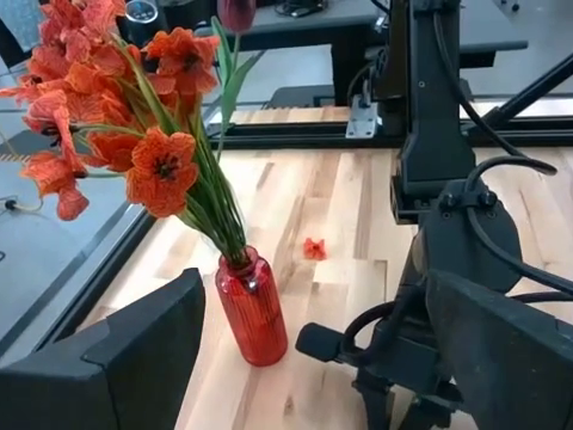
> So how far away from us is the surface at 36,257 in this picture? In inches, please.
77.0 in
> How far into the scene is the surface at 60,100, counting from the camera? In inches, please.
5.8 in
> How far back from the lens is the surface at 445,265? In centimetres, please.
24.0 cm
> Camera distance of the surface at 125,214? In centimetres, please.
215.5 cm
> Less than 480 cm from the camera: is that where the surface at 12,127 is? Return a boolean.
true
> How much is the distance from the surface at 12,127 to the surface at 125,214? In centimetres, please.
215.4 cm
